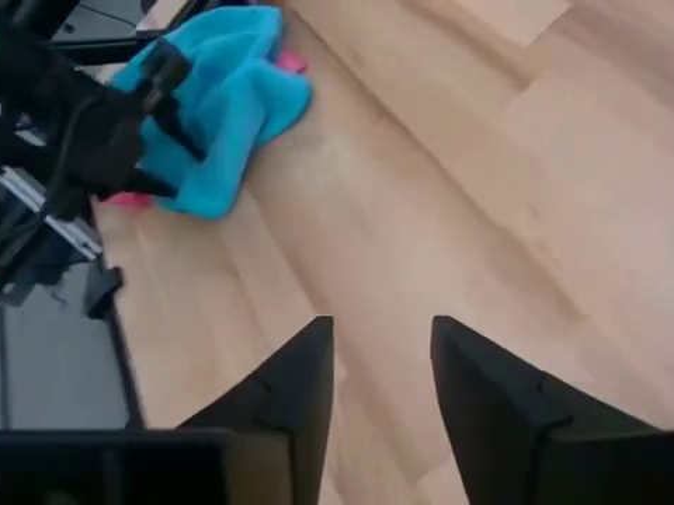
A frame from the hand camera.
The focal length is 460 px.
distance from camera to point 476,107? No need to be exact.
~12 in

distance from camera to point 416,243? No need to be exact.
~12 in

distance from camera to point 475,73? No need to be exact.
~13 in

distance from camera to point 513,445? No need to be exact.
~3 in

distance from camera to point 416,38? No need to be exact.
~14 in

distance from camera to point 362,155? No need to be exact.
~14 in

